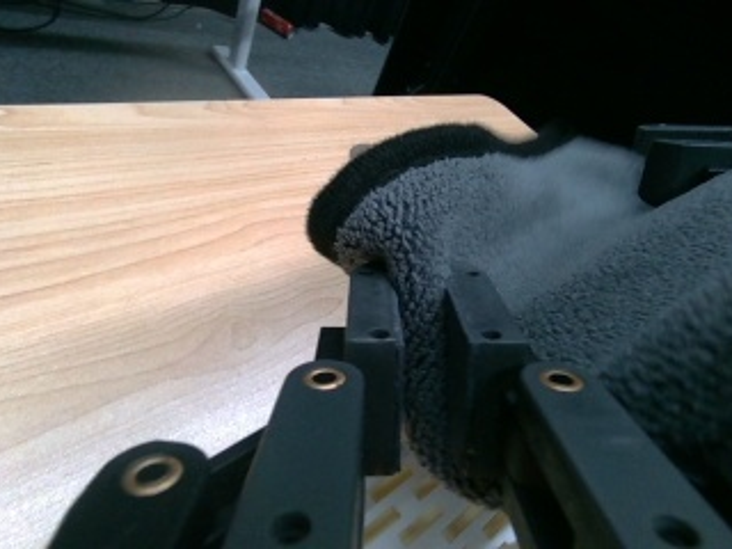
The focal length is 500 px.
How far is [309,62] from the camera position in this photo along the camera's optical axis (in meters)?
1.949

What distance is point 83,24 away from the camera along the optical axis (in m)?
1.484

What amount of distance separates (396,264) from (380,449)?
3.6 centimetres

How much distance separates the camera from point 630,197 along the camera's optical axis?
18.9cm

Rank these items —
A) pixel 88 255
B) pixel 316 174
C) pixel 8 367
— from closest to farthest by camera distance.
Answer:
pixel 8 367, pixel 88 255, pixel 316 174

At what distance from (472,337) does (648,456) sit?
2.9cm

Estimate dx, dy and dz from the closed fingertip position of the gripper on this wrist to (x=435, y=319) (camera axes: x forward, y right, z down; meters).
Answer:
(-0.020, 0.003, 0.001)

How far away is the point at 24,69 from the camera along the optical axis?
1.247 metres

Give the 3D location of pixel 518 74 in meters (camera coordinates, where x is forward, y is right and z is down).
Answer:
(1.262, 0.388, -0.511)

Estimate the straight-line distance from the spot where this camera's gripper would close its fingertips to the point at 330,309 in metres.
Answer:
0.142

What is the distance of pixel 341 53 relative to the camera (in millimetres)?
2131

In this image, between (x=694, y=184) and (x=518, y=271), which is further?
(x=694, y=184)

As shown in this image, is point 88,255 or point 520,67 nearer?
point 88,255

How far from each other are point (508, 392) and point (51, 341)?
180mm

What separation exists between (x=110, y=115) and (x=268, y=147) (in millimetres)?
93

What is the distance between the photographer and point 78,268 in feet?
0.696

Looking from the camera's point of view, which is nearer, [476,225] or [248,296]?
[476,225]

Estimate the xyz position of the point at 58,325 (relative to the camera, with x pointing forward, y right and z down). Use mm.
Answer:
(192, -120, 20)

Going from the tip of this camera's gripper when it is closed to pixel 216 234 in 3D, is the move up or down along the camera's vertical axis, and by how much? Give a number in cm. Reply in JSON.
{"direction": "up", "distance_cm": 2.8}

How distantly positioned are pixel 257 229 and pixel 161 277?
62mm

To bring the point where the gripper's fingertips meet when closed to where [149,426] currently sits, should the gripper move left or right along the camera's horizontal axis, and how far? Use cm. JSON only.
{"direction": "left", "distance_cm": 8.9}

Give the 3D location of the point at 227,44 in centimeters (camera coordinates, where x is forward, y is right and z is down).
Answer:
(174.7, -48.9, -81.3)

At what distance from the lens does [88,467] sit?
164 mm

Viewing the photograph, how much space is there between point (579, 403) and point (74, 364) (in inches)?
7.24

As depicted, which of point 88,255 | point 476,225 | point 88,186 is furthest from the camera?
point 88,186

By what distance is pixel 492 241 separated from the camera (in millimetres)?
125

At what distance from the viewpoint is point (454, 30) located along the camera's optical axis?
1256 millimetres
